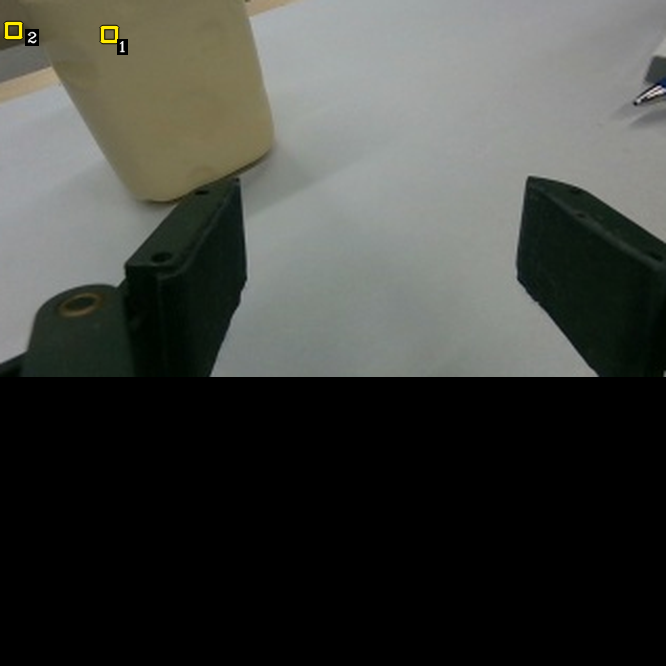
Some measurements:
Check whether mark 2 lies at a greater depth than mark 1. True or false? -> true
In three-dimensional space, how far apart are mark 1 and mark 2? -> It's about 151.3cm.
